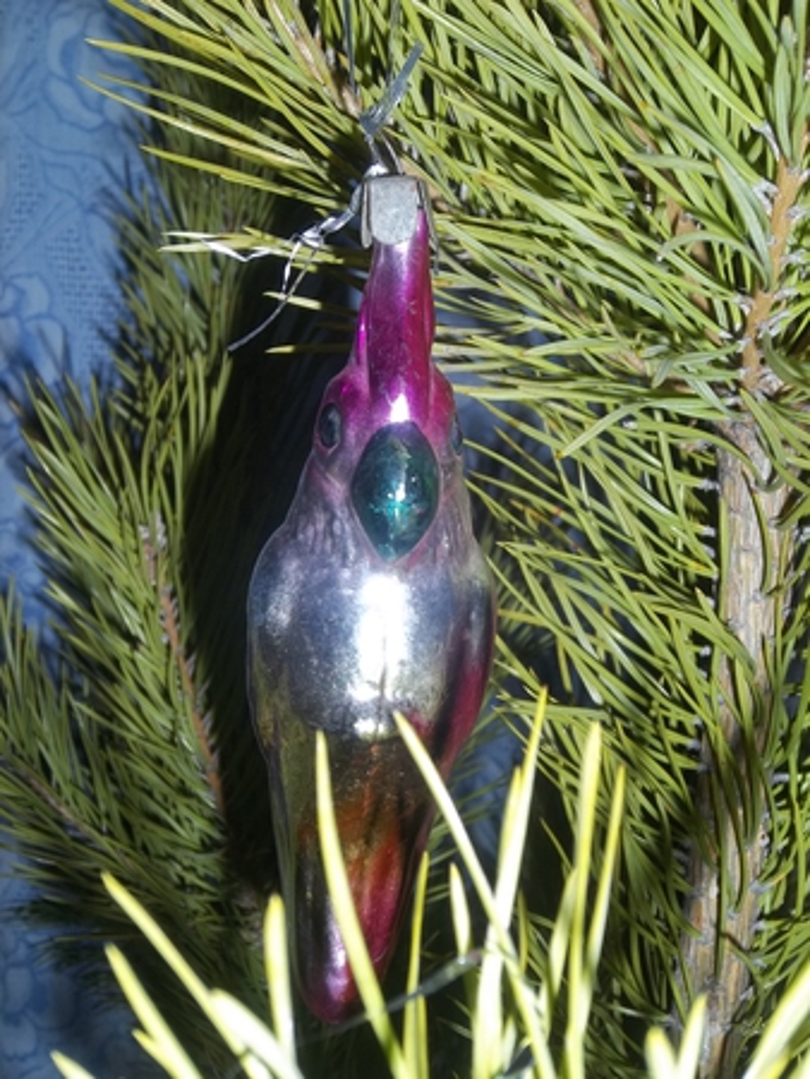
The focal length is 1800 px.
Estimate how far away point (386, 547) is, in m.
0.237
